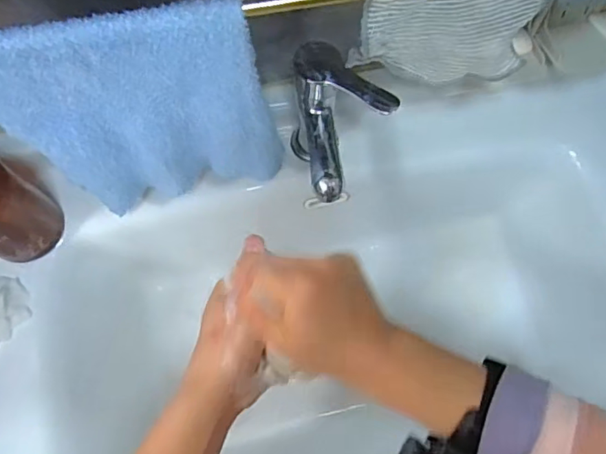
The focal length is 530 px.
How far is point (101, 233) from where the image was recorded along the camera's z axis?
61.1 centimetres

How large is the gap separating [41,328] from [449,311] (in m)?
0.50

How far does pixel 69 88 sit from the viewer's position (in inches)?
14.41

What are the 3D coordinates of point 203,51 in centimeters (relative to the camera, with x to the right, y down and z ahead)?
(-6.4, -11.6, 34.7)

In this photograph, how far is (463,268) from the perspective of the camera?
72.4 centimetres

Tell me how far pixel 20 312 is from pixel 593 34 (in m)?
0.65

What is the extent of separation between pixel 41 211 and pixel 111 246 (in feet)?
0.30

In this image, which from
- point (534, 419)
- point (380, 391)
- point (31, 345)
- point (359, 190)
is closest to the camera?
point (534, 419)

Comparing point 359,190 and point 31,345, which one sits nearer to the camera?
point 31,345

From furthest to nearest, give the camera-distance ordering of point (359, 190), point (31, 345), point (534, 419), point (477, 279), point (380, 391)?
point (477, 279) → point (359, 190) → point (31, 345) → point (380, 391) → point (534, 419)

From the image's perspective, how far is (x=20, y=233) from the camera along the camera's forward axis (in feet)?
1.73

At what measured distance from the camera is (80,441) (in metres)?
0.58

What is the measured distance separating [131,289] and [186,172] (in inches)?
8.09

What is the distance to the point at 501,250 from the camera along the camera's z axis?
0.71 m

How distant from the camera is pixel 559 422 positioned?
308 millimetres

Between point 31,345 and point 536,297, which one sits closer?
point 31,345

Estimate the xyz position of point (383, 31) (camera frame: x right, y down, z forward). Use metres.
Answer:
(0.056, -0.135, 0.355)

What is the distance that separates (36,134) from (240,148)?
0.16m

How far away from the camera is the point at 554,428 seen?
12.05 inches

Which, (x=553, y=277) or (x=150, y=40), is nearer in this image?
(x=150, y=40)

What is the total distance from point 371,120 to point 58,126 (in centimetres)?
34.0

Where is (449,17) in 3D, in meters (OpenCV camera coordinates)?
(0.102, -0.146, 0.355)

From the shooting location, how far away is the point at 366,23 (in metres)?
0.35
